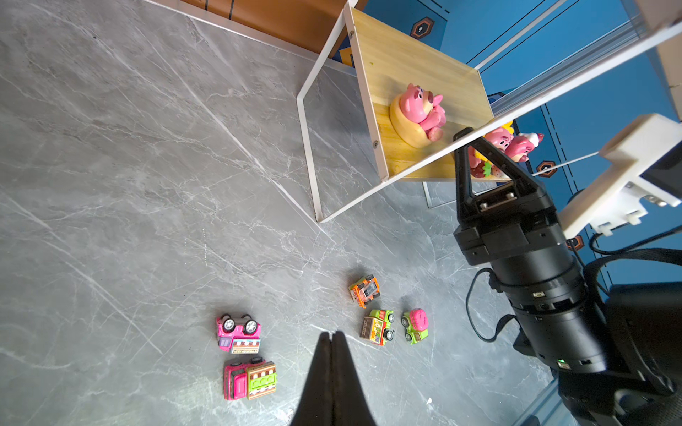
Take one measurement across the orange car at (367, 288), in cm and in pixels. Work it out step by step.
Physical size ≈ 4.5 cm
Opposite edges: (353, 299), (377, 282)
Apparent size = √((377 - 353)² + (299 - 282)²) = 29 px
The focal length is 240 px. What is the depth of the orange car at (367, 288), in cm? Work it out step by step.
Distance from the camera = focal length · physical size / apparent size = 240 · 4.5 / 29 = 37.2 cm
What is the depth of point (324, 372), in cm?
7.1
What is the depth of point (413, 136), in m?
0.252
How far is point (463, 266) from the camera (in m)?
0.534
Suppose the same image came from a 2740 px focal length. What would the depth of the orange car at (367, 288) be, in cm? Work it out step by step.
Distance from the camera = focal length · physical size / apparent size = 2740 · 4.5 / 29 = 425.2 cm
